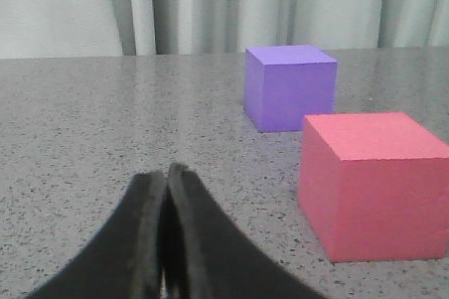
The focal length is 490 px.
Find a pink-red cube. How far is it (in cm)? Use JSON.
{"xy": [377, 188], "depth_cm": 23.9}
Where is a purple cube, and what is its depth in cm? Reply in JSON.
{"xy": [289, 78], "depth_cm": 39.5}
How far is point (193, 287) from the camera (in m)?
0.07
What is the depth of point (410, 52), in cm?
65.3
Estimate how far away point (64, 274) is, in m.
0.07
